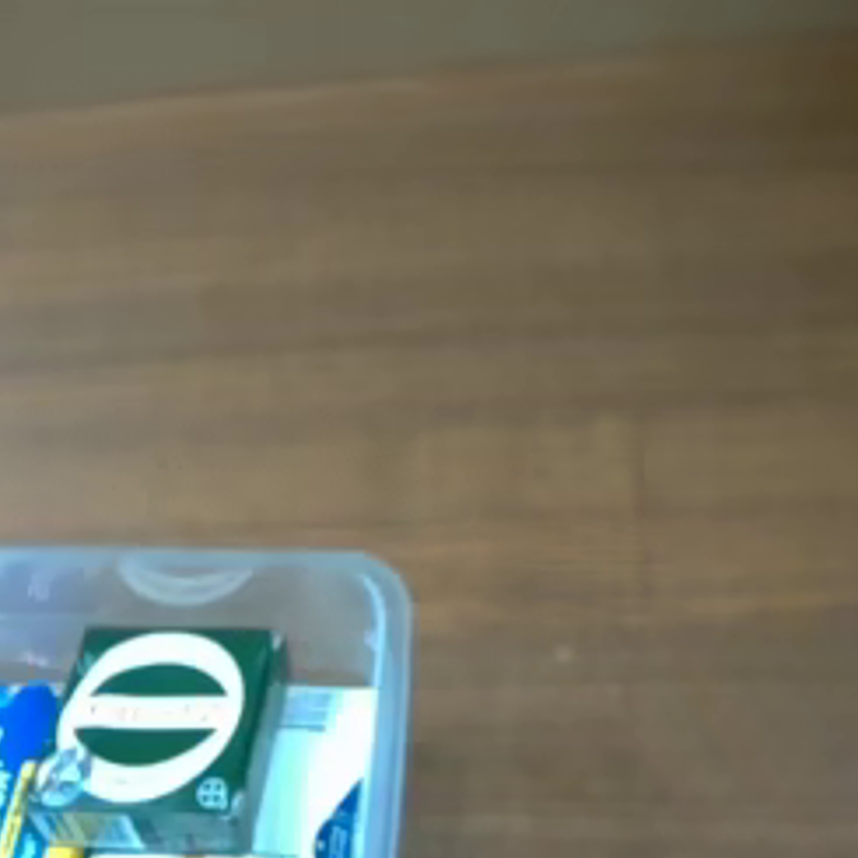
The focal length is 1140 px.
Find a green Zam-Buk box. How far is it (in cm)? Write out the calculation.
Pixel: (152, 782)
Endpoints: (138, 850), (182, 630)
Span in the image = √((182 − 138)² + (850 − 630)²) = 224 px
Real span ≈ 6.3 cm
Distance = focal length × real span ÷ span in the image = 1140 × 6.3 ÷ 224 = 32.1 cm
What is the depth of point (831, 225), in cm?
56.2
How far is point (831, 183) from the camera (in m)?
0.586
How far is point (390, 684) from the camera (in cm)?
30.7
